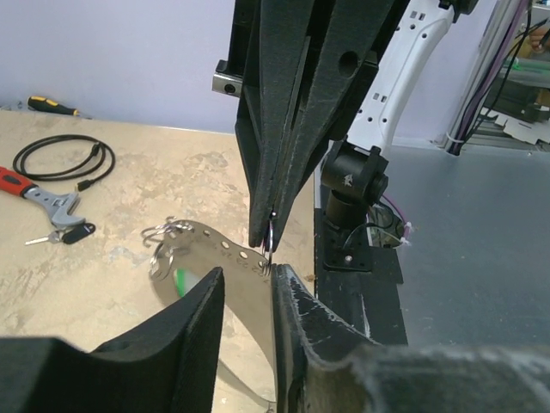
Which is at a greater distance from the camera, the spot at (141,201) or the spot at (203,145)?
the spot at (203,145)
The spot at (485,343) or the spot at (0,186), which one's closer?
the spot at (485,343)
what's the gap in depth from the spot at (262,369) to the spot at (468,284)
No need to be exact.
4in
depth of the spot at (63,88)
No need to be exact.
31in
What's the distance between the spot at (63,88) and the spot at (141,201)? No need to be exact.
16in
